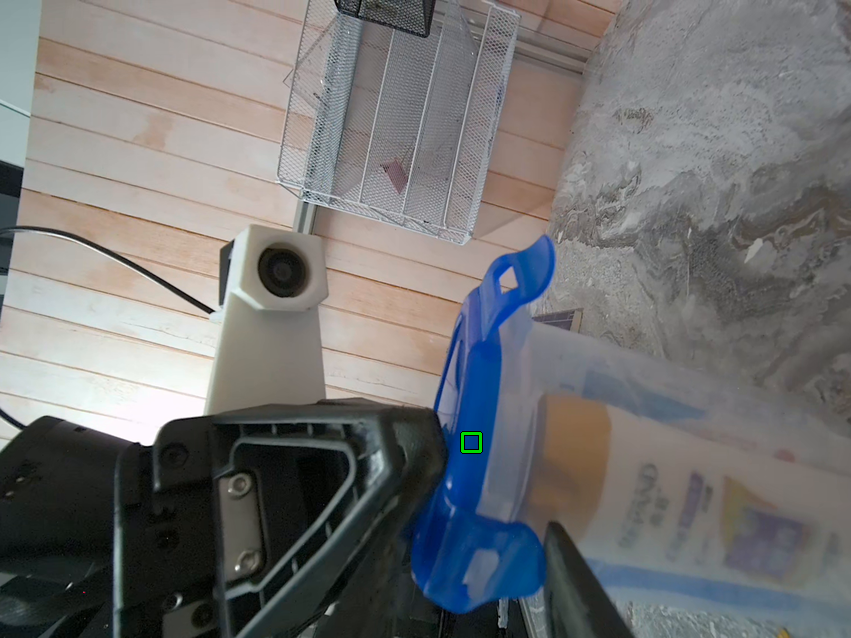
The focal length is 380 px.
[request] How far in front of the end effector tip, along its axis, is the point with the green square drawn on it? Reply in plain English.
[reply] 0.005 m from the fingertips.
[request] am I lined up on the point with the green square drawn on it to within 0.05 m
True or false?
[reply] True
